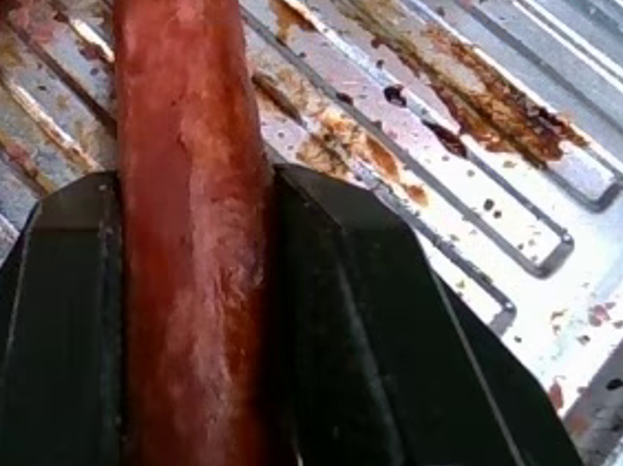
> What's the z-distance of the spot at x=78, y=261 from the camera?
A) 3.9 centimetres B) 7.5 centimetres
B
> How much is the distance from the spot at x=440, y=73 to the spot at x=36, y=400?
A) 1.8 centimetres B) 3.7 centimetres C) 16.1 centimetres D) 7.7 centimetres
D
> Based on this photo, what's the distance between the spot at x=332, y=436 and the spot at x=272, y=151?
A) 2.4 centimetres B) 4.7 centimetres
B
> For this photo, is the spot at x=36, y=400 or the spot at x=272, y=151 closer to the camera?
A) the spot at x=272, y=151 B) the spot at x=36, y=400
B
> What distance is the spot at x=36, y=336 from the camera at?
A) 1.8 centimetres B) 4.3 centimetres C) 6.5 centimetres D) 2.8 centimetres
C
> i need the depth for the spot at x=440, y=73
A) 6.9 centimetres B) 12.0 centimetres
B
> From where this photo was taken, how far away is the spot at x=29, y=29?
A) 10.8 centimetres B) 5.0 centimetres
A
